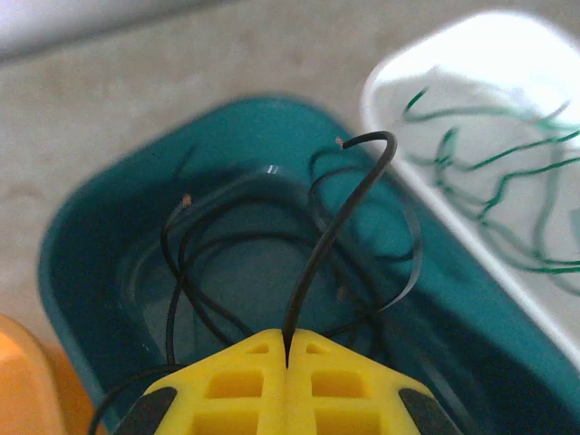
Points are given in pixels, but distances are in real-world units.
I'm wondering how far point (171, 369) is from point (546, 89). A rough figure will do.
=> 12 inches
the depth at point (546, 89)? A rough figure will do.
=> 10 inches
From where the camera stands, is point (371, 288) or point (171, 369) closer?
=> point (171, 369)
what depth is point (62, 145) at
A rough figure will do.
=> 10 inches
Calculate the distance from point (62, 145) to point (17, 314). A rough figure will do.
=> 5 inches
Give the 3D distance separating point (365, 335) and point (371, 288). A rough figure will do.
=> 1 inch
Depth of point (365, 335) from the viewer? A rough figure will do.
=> 8 inches
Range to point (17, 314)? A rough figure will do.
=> 8 inches
